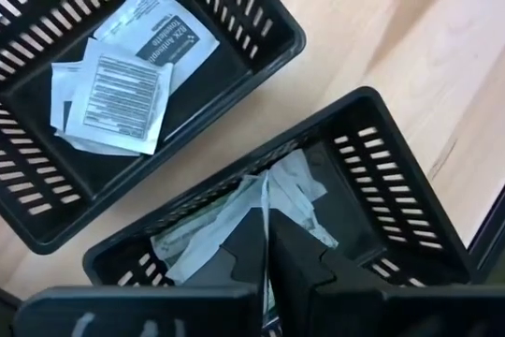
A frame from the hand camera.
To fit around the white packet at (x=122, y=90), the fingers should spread 51 millimetres.
